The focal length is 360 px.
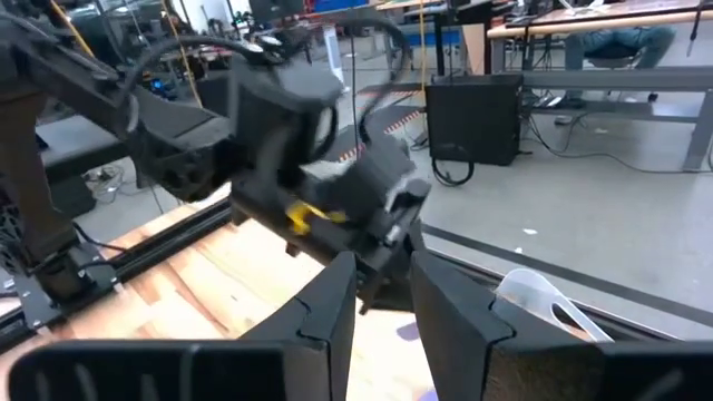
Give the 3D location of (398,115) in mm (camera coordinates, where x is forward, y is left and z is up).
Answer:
(3656, -448, 884)

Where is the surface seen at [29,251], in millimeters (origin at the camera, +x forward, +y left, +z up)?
(494, 449, -67)

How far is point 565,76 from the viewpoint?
2.244m

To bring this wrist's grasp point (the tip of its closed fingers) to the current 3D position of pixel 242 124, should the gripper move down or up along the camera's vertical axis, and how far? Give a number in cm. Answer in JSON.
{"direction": "up", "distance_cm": 7.1}

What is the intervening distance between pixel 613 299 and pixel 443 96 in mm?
1476

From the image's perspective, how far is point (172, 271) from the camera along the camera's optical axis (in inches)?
24.75

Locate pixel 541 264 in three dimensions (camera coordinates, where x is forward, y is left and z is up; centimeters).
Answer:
(161.8, -84.7, -27.9)

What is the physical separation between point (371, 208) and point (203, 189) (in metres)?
0.131

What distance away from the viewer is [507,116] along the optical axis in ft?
7.326

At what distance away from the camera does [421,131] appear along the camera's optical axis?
125.20 inches

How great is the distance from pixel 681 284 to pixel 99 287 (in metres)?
1.898

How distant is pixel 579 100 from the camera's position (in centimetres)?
251.9

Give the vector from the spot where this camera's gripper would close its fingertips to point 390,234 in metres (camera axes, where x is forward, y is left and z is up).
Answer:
(0.145, -0.015, -0.004)

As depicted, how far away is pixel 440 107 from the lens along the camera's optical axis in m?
2.370

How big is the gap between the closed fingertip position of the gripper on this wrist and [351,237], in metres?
0.148

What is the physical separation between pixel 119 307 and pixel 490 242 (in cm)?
164.2

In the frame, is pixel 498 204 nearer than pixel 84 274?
No

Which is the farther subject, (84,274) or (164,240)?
(164,240)

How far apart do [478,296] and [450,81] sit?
2500 mm

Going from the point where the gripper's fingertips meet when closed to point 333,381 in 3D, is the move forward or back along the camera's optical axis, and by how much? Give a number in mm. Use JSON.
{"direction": "back", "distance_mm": 47}

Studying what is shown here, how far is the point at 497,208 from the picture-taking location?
2.050m

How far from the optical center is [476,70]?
3066 millimetres

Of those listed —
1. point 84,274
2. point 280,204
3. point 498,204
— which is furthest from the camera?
point 498,204

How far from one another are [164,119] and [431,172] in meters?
2.361

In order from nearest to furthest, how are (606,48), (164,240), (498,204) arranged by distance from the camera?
1. (164,240)
2. (498,204)
3. (606,48)

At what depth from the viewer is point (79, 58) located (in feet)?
1.044

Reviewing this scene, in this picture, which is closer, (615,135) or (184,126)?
(184,126)
